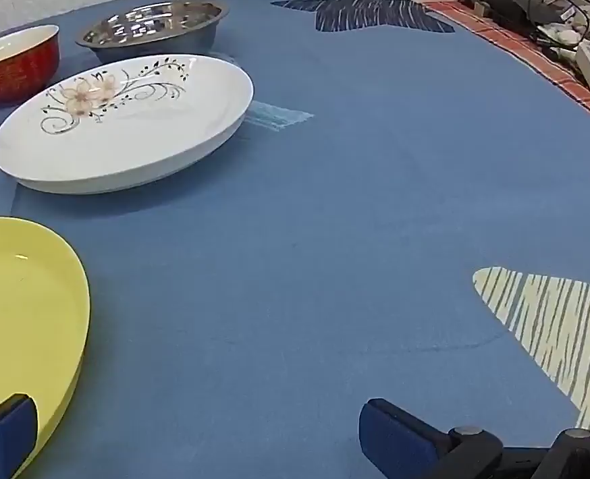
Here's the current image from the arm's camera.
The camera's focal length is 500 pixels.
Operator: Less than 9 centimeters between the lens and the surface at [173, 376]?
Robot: No.
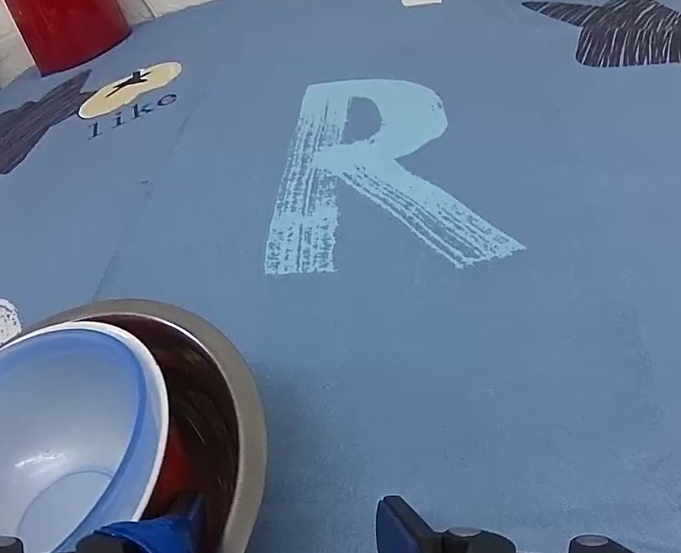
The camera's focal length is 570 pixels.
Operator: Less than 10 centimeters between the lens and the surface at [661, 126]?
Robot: No.
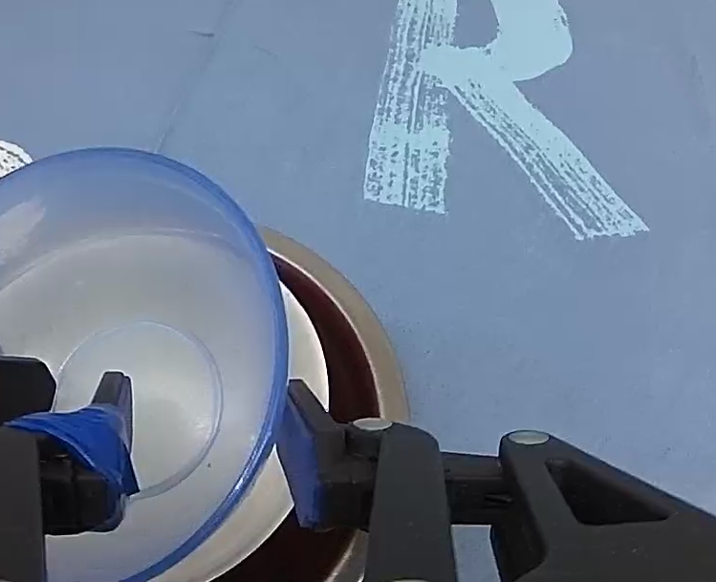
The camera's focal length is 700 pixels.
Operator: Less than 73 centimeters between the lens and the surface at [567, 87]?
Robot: Yes.
